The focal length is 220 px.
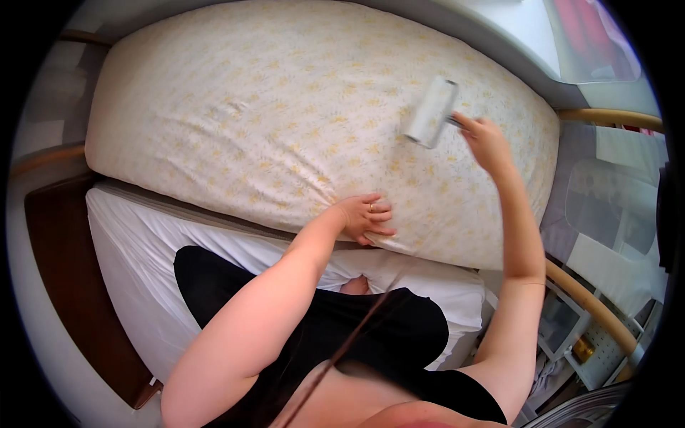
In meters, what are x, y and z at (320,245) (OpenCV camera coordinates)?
(-0.029, 0.041, 0.349)

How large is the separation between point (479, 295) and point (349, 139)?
2.359ft

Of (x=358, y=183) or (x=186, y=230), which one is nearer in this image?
(x=358, y=183)

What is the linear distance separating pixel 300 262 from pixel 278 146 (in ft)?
1.00

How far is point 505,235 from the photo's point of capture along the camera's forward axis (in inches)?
12.27

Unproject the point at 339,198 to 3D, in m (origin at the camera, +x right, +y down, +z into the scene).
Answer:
(0.003, -0.052, 0.523)

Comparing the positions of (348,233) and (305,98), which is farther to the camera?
(348,233)

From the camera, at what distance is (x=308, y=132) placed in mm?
464

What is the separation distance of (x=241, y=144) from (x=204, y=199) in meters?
0.19

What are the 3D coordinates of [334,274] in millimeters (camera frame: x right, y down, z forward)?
(-12, 166, 655)

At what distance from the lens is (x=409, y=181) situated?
0.49 meters

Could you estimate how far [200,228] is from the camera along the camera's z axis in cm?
59.1

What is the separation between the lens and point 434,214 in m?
0.52

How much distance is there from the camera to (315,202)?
20.54 inches

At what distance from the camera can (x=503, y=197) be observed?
29.6 centimetres

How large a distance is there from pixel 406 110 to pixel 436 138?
10.7 cm

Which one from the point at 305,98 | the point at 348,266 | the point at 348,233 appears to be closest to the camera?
the point at 305,98

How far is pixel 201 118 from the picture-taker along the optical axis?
1.447 ft

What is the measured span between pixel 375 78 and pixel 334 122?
0.481ft

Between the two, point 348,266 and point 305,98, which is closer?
point 305,98

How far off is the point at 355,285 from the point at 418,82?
24.86 inches

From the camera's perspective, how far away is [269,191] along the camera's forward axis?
504mm

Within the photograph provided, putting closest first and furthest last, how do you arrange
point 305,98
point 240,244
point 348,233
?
point 305,98 → point 348,233 → point 240,244
